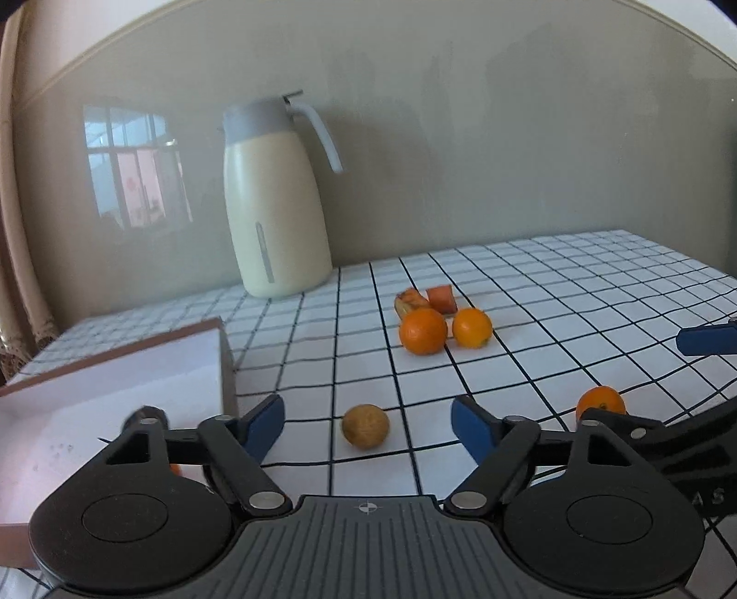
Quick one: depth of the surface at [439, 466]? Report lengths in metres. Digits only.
0.177
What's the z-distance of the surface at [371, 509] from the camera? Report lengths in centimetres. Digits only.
5.9
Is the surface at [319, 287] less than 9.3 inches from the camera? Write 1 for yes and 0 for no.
0
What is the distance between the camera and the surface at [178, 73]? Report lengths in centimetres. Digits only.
41.0
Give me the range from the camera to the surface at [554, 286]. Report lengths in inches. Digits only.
14.3
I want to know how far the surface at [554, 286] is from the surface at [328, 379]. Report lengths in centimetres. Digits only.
28.1
